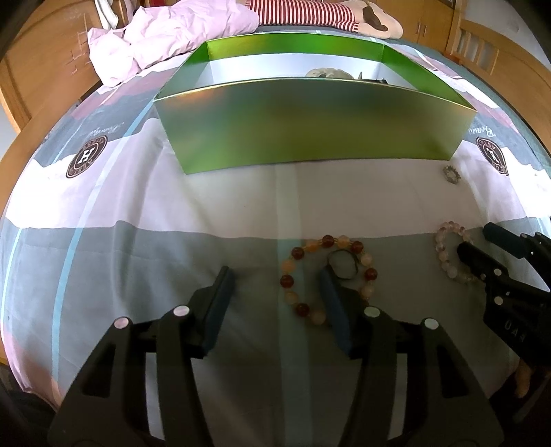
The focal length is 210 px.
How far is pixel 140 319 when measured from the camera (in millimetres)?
99

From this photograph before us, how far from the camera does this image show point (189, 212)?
0.141 m

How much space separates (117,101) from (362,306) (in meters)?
0.483

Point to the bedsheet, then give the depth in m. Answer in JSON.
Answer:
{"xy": [144, 261], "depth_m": 0.120}

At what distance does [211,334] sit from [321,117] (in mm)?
137

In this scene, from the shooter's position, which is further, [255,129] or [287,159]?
[287,159]

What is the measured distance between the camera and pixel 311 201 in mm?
145

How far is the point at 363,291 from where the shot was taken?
0.363ft

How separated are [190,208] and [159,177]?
0.049m

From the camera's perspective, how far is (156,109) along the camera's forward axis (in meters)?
0.104

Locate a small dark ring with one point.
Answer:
(341,264)

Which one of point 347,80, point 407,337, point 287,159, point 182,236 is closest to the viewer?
point 407,337

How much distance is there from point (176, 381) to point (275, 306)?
0.073 metres

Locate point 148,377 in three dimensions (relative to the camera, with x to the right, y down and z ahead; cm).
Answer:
(-7.5, 9.4, 8.1)

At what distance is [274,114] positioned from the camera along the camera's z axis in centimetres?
12.4

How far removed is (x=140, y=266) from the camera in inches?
4.62

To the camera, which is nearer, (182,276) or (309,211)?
(182,276)

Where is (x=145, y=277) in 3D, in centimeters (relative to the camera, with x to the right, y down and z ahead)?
(-8.4, 3.8, 11.4)

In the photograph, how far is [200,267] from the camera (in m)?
0.121
